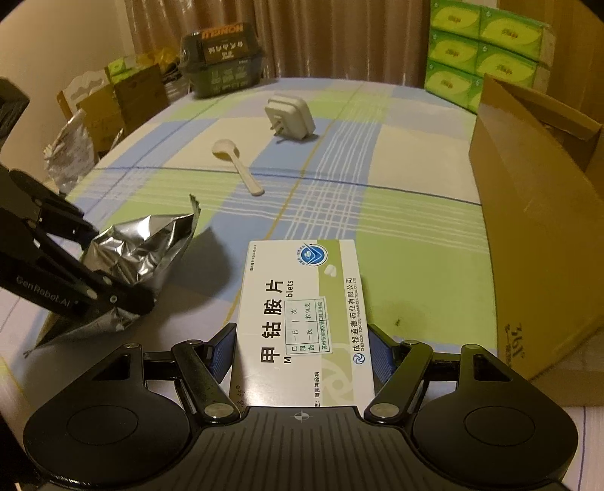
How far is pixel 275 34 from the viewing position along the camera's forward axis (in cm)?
108.9

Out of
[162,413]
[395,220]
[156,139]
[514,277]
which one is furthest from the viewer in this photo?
[156,139]

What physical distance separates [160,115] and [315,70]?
41.78 inches

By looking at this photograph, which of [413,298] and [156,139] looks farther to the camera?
[156,139]

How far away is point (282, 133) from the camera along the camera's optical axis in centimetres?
36.9

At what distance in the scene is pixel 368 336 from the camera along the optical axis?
12.7 centimetres

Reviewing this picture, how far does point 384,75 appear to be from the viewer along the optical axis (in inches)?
46.14

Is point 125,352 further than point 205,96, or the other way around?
point 205,96

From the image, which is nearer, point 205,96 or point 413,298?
point 413,298

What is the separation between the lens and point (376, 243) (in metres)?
0.235

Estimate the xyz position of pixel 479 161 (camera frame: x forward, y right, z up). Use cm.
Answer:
(27.1, 21.1, 11.8)

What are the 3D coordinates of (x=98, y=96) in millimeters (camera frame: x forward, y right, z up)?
(807, -846, 692)

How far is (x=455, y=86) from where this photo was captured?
439mm

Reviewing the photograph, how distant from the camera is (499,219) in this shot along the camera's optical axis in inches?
7.89

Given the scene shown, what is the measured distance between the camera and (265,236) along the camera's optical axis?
0.824ft

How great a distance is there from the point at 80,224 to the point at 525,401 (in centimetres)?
27.3

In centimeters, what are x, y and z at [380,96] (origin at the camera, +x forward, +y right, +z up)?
(48.6, 16.1, 33.5)

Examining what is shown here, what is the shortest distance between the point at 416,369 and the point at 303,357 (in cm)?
6.1

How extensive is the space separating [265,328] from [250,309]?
13 millimetres

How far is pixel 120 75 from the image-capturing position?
0.963 meters

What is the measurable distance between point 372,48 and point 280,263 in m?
1.444

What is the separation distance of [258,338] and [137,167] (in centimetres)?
38.5

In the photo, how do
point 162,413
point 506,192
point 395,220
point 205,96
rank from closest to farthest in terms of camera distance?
point 162,413, point 506,192, point 395,220, point 205,96
